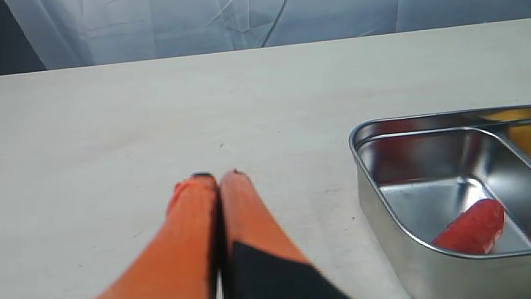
The glossy red sausage at pixel column 475, row 232, left of the hand or right of it? Right
How far must the end effector move forward until its tips are level with the glossy red sausage at pixel column 475, row 232? 18.5 cm
